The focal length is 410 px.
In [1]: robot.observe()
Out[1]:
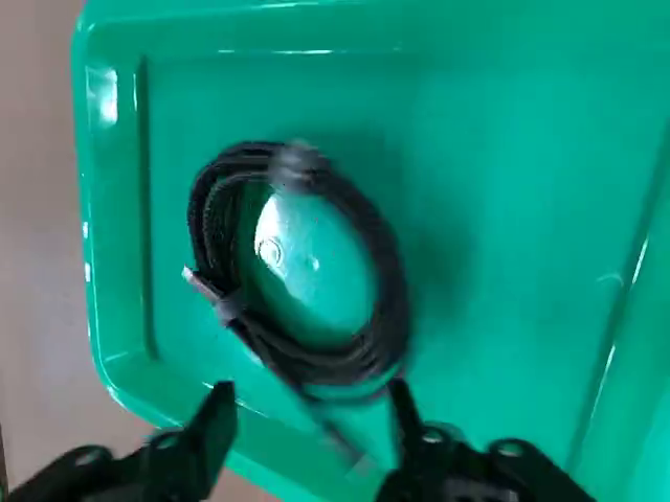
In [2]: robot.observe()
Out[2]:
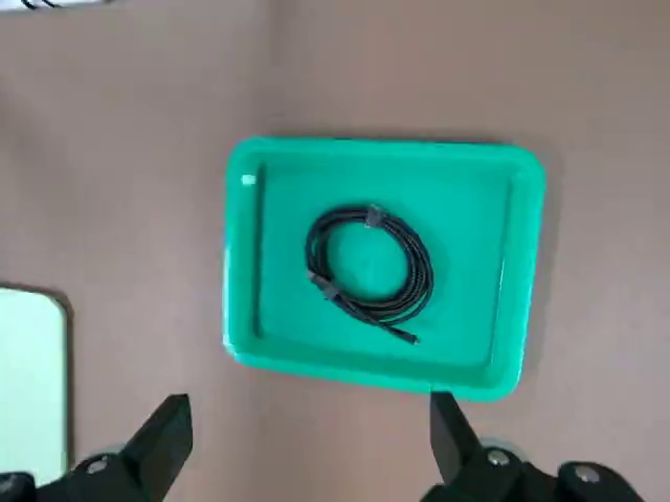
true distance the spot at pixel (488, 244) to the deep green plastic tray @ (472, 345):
4in
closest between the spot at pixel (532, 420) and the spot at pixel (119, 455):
the spot at pixel (119, 455)
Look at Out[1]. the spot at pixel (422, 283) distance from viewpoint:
8in
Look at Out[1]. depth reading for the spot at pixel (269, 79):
8in
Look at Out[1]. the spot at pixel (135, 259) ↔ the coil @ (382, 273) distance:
8in
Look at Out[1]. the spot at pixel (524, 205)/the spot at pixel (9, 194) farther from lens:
the spot at pixel (9, 194)
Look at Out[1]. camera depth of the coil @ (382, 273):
7in
